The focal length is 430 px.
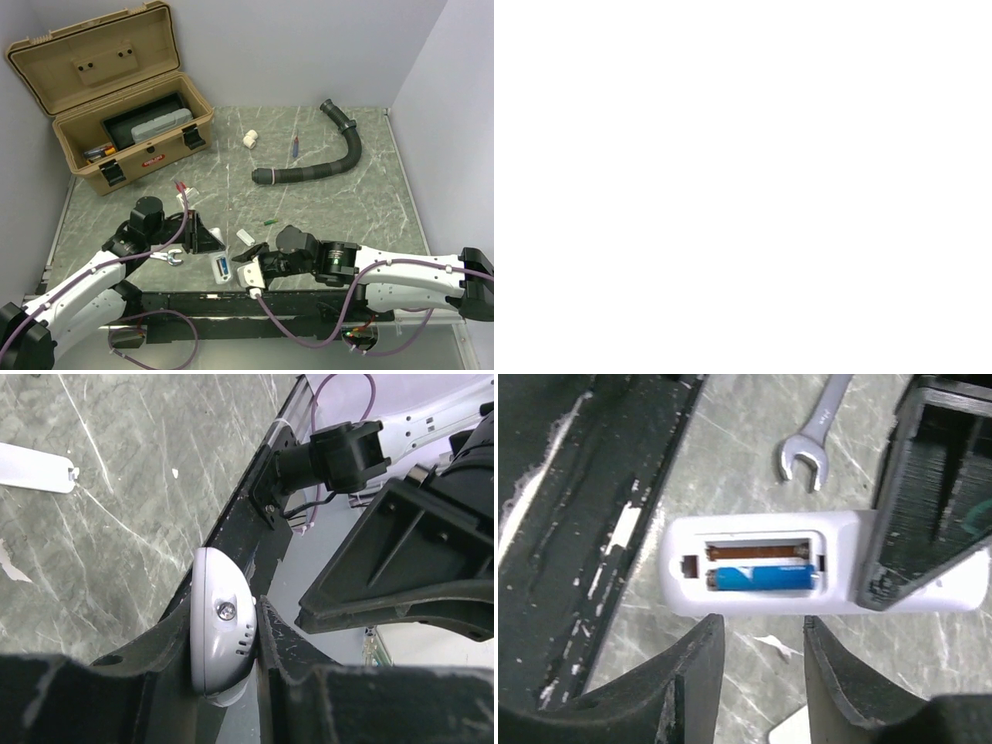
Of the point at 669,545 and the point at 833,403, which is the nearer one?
the point at 669,545

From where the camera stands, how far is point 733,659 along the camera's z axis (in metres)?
0.310

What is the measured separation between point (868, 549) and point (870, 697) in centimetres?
9.8

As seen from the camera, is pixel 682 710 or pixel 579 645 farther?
pixel 579 645

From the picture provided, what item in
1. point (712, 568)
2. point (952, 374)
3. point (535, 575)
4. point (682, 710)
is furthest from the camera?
point (535, 575)

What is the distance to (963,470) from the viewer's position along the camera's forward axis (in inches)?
5.99

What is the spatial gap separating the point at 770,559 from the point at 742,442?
0.187 meters

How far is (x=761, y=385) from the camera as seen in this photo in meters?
0.364

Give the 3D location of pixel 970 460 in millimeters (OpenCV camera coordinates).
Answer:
(85, -37, 157)

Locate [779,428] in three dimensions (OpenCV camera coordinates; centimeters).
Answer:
(3.0, -10.9, 36.5)

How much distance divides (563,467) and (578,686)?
13.4cm

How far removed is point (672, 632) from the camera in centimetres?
29.4

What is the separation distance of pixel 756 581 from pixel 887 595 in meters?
0.053

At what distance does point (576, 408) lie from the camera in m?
0.287

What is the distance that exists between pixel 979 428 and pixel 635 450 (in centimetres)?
22.1

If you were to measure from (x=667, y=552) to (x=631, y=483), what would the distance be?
127 mm

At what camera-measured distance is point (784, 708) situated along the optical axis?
0.322m

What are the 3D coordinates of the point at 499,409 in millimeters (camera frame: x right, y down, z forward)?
(-143, -87, 266)

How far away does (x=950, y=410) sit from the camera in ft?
0.483

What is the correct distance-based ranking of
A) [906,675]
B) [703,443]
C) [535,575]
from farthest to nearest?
[906,675], [703,443], [535,575]

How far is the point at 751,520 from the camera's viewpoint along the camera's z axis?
0.189 metres

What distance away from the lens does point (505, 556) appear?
0.838 feet

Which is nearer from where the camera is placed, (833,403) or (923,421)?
(923,421)
